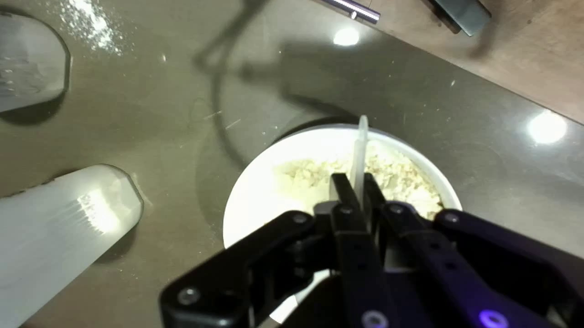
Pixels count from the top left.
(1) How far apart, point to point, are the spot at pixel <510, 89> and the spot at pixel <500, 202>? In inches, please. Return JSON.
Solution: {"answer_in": 37.8}
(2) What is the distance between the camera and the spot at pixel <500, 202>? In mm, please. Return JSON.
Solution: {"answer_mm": 273}
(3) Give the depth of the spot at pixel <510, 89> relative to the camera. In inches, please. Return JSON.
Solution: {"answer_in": 41.1}
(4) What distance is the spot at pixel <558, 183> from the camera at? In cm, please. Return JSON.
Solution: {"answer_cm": 26.2}
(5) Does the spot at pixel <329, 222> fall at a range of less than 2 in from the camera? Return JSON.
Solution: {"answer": false}
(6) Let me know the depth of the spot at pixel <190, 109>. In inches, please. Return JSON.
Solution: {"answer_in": 11.3}
